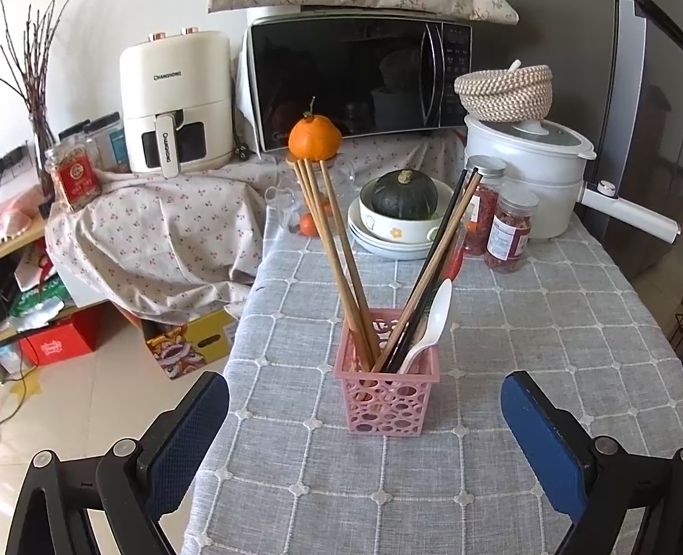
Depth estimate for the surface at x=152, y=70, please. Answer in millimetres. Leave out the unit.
460
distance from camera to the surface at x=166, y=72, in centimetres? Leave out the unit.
47.2
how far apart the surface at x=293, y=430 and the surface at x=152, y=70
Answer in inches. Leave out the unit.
24.4
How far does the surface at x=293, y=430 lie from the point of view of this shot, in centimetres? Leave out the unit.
30.4
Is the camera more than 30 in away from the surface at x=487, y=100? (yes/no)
No.
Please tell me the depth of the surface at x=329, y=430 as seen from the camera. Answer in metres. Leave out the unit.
0.302
